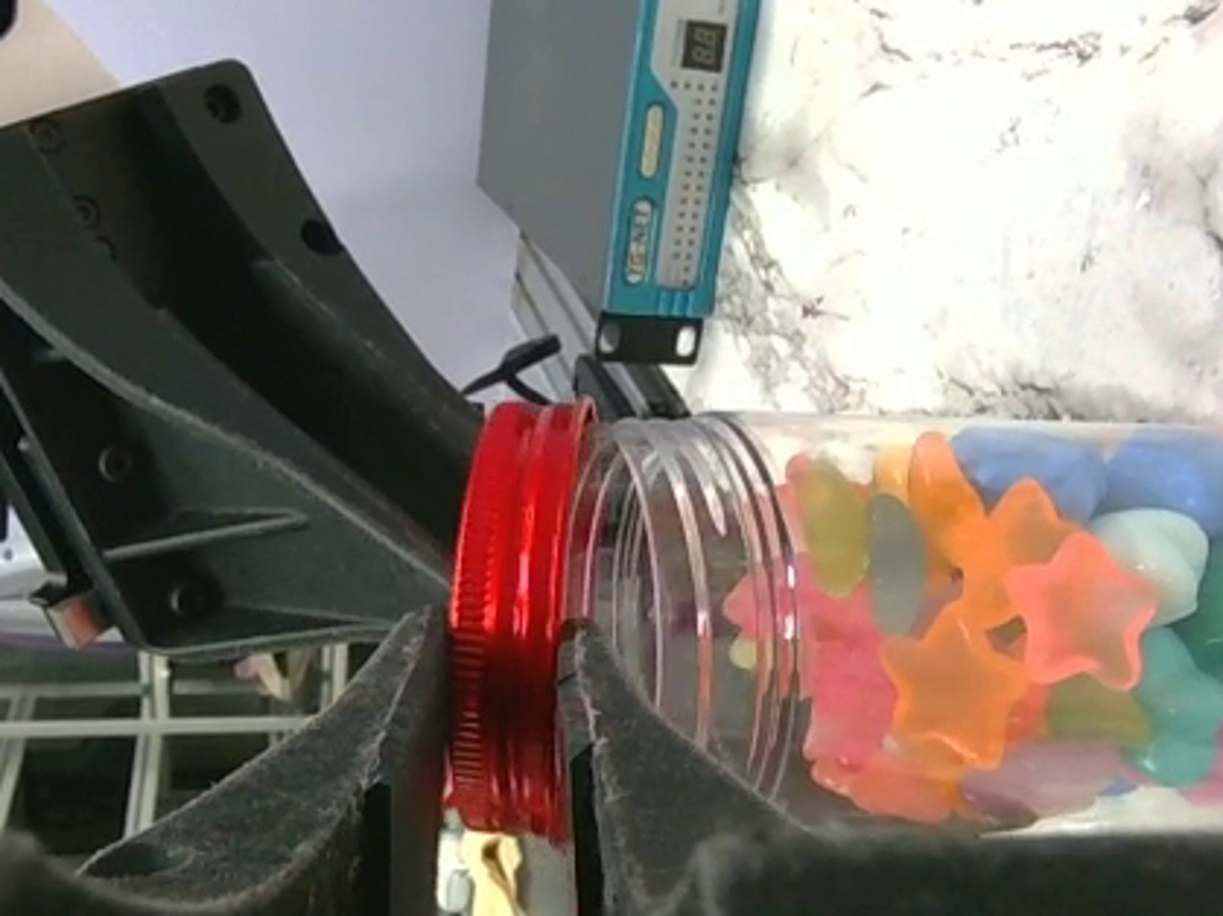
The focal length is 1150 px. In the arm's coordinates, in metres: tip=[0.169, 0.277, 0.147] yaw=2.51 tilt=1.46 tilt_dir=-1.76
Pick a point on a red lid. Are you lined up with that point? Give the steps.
Red lid: at (521, 497)
Where the gripper would land if it went straight down: (507, 642)
Gap right in the image: about 0.006 m
Gap up in the image: about 0.018 m
Image right, in the arm's axes = (cos(yaw), sin(yaw)) = (cos(2.51), sin(2.51)) = (-0.807, 0.590)
Image up, in the arm's axes = (-sin(yaw), cos(yaw)) = (-0.590, -0.807)
Move = gap right * image right + gap up * image up = 0.006 * (-0.807, 0.590) + 0.018 * (-0.590, -0.807) = (-0.015, -0.011) m
Goal = tip + move = (0.169, 0.277) + (-0.015, -0.011) = (0.154, 0.266) m
Distance to move = sqrt((-0.015)^2 + (-0.011)^2) = 0.019 m
Lined up (within 0.02 m)? 0.019 < 0.02, so yes
